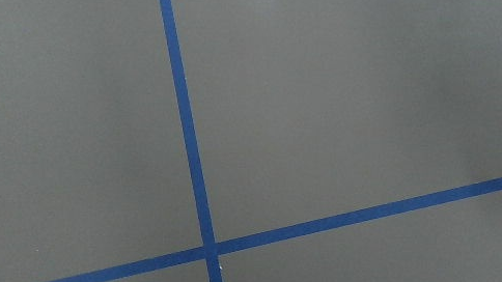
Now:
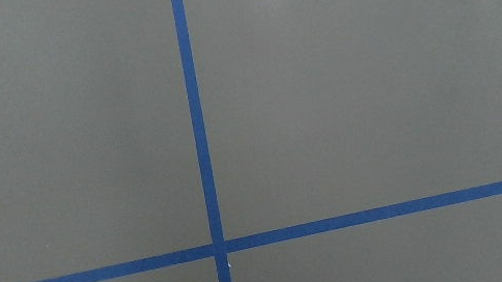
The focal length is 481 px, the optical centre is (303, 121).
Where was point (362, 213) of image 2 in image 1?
[353, 213]
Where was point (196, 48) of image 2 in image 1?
[185, 49]
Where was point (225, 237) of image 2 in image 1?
[216, 239]
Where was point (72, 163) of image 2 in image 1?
[61, 167]
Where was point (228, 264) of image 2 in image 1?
[219, 266]
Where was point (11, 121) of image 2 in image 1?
[0, 126]
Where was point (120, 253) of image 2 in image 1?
[111, 256]
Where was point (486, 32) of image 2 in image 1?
[476, 31]
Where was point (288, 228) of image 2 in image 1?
[280, 229]
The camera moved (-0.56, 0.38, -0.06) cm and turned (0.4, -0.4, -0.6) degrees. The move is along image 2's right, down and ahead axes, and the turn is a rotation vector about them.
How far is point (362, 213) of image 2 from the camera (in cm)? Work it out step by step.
In image 1: (353, 213)
Lens distortion: small
Corrected for the turn = (353, 213) rotated by (-0.4, 0.4, 0.6) degrees = (355, 217)
Shift in x = 355 − 362 = -7 px, too small to triangulate
Depth ≈ 40.7 cm
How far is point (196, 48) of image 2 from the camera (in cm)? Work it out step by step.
In image 1: (185, 49)
Lens distortion: small
Corrected for the turn = (185, 49) rotated by (-0.4, 0.4, 0.6) degrees = (189, 51)
Shift in x = 189 − 196 = -7 px, too small to triangulate
Depth ≈ 43.4 cm
